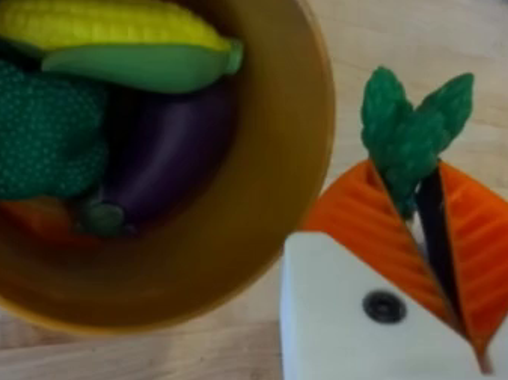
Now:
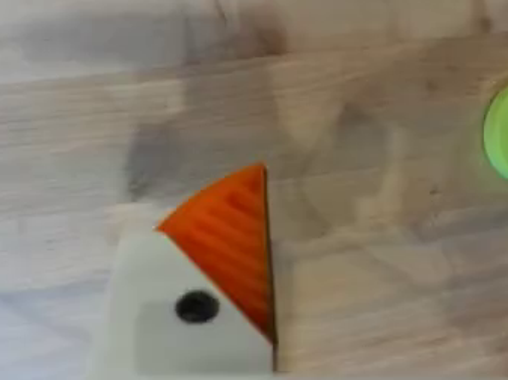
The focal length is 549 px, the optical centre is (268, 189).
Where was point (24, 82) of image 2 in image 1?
out of view
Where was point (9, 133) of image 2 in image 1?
out of view
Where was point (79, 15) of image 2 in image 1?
out of view
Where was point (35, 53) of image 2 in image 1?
out of view
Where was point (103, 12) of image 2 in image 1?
out of view
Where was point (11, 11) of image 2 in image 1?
out of view
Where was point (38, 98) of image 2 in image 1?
out of view
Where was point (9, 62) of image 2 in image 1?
out of view
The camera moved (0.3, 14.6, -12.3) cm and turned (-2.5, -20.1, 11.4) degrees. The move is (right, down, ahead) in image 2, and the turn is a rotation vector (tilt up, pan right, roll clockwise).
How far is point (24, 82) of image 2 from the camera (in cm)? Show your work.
Same point in image 1: out of view, so can't triangulate
Estimated depth ≈ 31.5 cm
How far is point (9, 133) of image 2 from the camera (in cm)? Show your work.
Same point in image 1: out of view, so can't triangulate
Estimated depth ≈ 31.2 cm
